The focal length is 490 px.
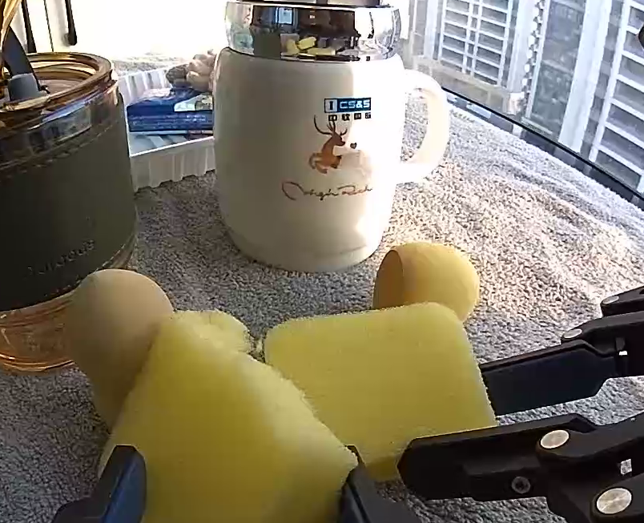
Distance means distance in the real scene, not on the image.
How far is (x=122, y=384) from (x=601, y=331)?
149 millimetres

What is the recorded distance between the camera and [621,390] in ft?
0.615

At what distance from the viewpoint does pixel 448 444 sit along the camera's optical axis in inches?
4.73

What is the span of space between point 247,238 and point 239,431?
5.34 inches

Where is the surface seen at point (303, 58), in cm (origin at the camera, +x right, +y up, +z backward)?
(-0.4, 7.8, -17.9)

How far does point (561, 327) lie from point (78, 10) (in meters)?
0.702

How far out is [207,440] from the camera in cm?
10.4

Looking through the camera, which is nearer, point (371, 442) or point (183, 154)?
point (371, 442)

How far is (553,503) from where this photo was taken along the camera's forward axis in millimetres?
90

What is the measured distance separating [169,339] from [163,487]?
0.125 ft

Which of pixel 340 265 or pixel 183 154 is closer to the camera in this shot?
pixel 340 265

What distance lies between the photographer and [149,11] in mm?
654

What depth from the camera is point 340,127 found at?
0.621 feet

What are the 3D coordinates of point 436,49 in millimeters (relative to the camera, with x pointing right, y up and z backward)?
(272, 480, -1027)

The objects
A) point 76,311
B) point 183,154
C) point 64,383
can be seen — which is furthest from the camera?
point 183,154

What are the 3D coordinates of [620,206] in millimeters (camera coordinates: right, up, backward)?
(236, 51, -336)

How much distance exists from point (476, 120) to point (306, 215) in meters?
0.300

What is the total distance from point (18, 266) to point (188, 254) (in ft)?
0.351

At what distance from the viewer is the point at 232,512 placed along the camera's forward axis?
9.5cm

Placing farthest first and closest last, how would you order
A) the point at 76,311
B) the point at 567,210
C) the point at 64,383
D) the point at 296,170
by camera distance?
the point at 567,210
the point at 296,170
the point at 64,383
the point at 76,311

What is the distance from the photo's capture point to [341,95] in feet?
0.602

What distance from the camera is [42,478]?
0.425 ft

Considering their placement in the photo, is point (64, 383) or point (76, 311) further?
point (64, 383)
